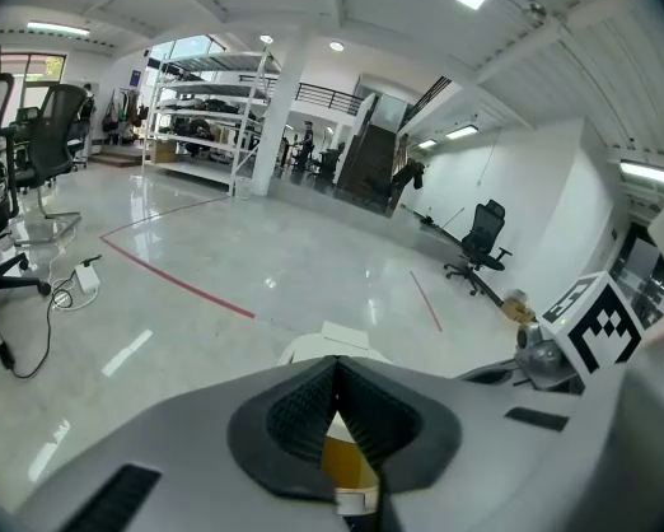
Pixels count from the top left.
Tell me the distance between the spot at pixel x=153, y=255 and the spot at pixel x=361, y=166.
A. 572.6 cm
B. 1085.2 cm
A

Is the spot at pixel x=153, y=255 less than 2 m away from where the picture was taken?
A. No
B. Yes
B

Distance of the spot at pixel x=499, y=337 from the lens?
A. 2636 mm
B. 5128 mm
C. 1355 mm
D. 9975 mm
C

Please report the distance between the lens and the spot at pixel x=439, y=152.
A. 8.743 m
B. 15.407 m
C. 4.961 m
C

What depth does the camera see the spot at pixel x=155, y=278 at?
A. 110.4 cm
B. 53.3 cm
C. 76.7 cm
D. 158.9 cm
C

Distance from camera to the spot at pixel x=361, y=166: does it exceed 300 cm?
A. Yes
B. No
A

